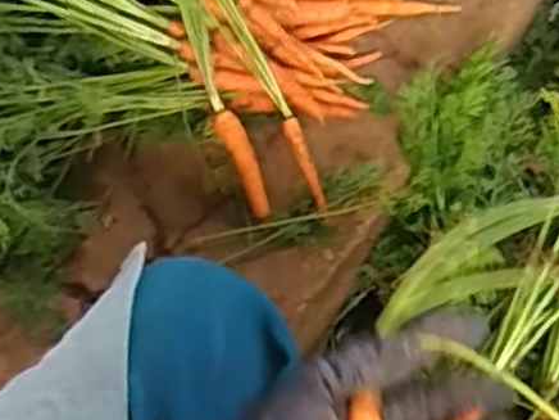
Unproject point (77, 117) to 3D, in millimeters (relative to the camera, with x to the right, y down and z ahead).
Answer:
(-160, -73, 681)

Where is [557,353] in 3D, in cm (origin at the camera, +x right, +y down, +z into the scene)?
(22.2, 11.5, 66.4)

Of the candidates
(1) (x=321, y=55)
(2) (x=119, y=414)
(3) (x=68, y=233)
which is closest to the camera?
(2) (x=119, y=414)

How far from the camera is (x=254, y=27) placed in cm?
69.4

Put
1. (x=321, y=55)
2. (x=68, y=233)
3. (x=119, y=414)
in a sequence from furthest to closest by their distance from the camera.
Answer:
(x=321, y=55) → (x=68, y=233) → (x=119, y=414)

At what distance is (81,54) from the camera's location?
27.61 inches

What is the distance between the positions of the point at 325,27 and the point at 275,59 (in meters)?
0.070

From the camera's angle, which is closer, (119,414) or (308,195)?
(119,414)

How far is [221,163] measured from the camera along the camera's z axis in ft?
2.333

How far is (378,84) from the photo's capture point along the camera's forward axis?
0.754 meters

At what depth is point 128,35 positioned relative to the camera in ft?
2.272

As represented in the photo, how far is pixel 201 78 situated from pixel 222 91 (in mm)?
22

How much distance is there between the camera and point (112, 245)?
2.296 feet

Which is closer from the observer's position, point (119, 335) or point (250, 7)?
point (119, 335)

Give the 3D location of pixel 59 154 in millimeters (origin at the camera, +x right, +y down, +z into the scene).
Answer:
(-176, -44, 688)

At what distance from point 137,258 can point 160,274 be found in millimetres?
19

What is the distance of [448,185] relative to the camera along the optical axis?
28.17 inches

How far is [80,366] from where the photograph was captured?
520 mm

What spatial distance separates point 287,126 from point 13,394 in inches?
11.53

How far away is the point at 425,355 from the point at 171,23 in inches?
14.77

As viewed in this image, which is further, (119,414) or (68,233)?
(68,233)

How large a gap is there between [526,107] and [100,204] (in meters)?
0.368

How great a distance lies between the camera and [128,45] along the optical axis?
69.8 centimetres
